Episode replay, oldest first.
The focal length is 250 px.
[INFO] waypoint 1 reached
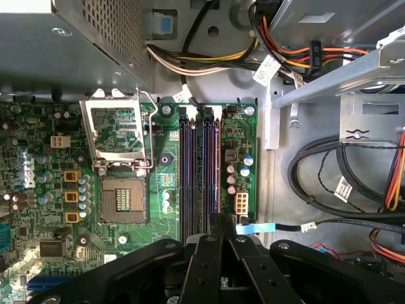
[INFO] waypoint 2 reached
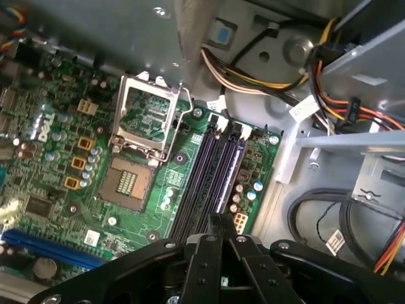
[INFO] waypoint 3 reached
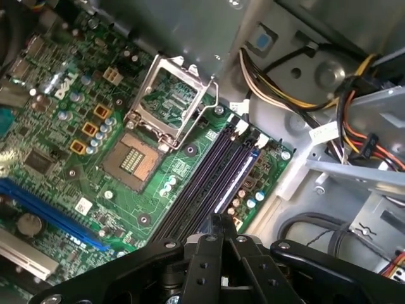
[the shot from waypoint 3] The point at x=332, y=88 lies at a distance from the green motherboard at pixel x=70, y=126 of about 243 millimetres.
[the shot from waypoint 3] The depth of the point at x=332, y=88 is 236 millimetres.
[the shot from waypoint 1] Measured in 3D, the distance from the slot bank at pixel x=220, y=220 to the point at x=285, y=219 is 116 millimetres.
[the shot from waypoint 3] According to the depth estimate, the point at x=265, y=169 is 226 millimetres from the camera.
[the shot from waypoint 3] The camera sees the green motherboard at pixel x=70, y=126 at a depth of 217 millimetres.
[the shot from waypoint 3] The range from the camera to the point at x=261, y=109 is 232 millimetres.
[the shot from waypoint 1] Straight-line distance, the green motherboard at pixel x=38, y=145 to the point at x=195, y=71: 154 millimetres.
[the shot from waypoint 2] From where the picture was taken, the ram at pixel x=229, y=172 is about 216 millimetres away.
